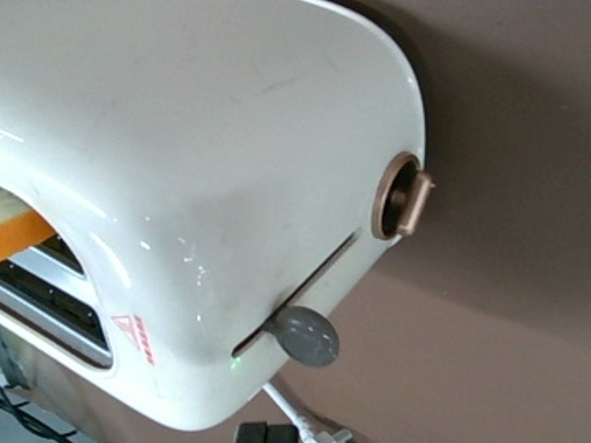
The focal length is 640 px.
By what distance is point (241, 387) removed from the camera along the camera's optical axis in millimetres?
228

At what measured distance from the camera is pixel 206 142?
0.203 m

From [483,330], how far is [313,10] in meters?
0.193

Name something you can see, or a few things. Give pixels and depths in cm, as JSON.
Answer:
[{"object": "tiny pale grey round button", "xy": [308, 336], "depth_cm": 20.8}]

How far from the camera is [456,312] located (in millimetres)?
350

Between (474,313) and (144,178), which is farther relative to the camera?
(474,313)

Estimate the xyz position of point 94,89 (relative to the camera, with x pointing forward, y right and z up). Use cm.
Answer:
(21.7, -6.8, 4.5)

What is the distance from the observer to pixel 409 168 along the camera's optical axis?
0.899 feet

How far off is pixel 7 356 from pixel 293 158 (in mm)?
869

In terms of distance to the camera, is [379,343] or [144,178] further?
[379,343]

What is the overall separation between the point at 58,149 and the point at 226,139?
52 mm

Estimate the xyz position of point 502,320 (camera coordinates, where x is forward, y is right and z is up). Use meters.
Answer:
(0.333, 0.110, -0.053)

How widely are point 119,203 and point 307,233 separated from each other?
66 mm

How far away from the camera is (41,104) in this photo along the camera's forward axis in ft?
0.693

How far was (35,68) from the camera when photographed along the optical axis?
9.07 inches

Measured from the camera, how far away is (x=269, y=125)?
8.48 inches

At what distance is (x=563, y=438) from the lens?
1.159ft

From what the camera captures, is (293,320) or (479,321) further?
(479,321)
